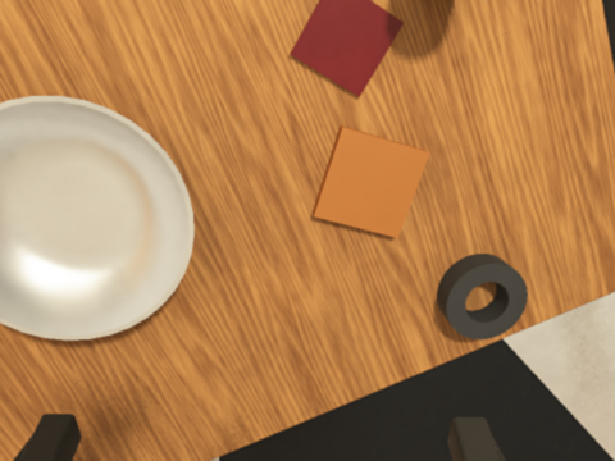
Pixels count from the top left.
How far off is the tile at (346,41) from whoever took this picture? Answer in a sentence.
It's 13 inches away.
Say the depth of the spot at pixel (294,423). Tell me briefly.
Around 17 inches.
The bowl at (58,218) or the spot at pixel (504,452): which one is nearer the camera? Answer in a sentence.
The bowl at (58,218) is closer to the camera.
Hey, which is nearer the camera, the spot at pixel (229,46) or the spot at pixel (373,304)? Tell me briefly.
The spot at pixel (229,46), by the look of it.
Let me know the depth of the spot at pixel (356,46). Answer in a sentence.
I'd estimate 13 inches.
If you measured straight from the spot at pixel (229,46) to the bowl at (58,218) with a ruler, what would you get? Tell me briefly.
Around 6 inches.
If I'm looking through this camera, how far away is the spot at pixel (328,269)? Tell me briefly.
15 inches or so.
